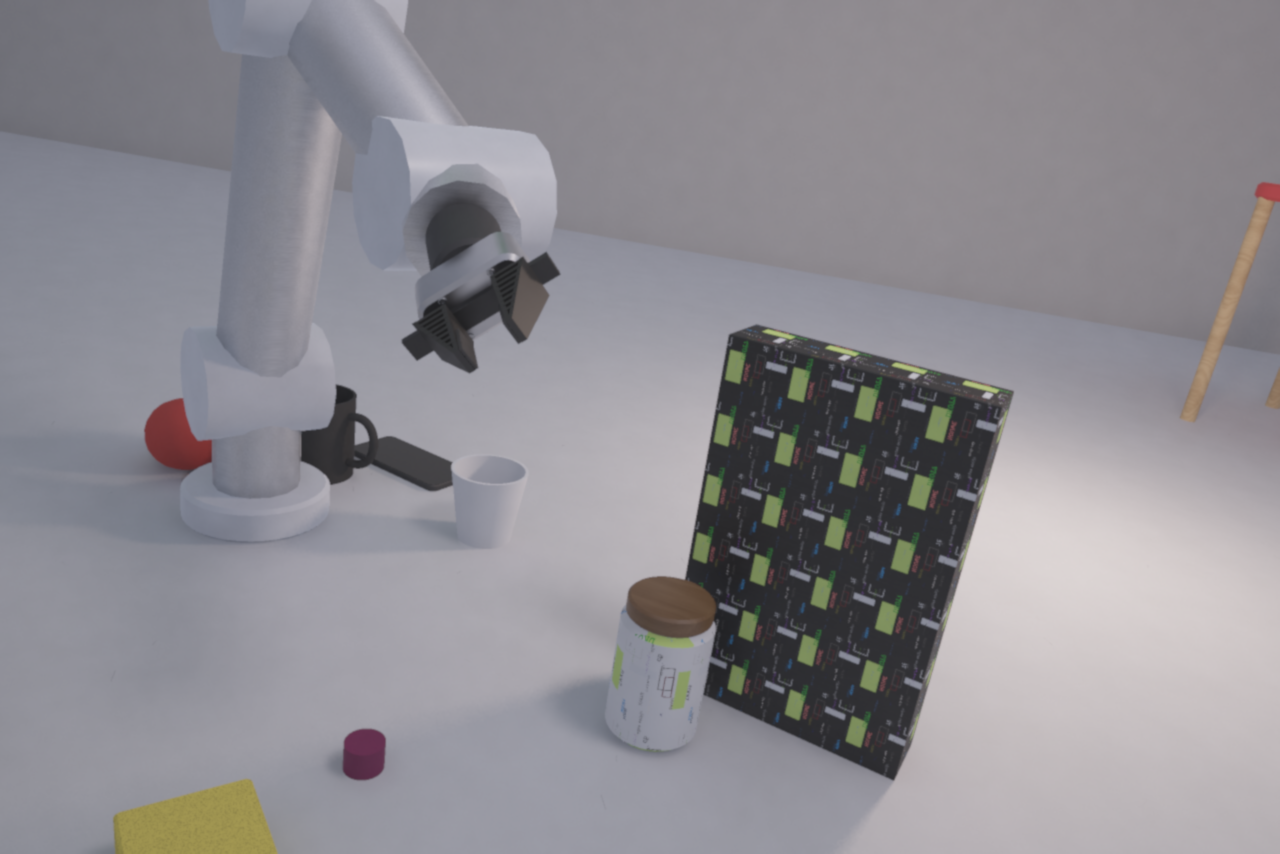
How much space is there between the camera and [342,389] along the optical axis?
3.516 feet

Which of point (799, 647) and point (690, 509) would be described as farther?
point (690, 509)

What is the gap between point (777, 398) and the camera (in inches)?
26.83

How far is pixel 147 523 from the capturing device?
0.91 m

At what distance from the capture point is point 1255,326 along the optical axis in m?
2.72

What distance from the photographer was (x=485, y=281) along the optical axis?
0.56 meters

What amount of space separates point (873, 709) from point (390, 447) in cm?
67.7

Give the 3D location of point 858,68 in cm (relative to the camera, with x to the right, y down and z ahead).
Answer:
(62.9, -103.3, 271.0)

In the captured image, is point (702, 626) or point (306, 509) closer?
point (702, 626)

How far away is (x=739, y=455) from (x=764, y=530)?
6.0 cm

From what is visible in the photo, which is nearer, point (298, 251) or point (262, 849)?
point (262, 849)

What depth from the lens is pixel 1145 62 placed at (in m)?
2.57

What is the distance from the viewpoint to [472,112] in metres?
2.96

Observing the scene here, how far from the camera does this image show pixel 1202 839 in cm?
69.6

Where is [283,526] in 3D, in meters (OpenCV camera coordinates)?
(-0.343, 0.096, 0.907)

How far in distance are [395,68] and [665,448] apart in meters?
0.72

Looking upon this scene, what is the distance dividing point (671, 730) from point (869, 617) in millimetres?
167
